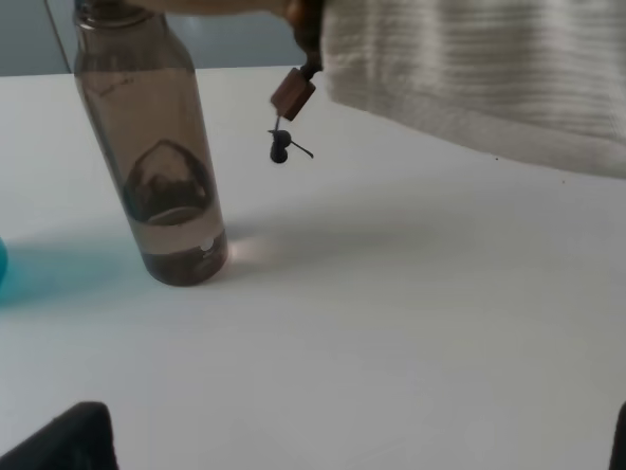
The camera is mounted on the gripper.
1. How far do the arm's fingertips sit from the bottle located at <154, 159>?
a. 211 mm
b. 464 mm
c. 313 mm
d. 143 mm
c.
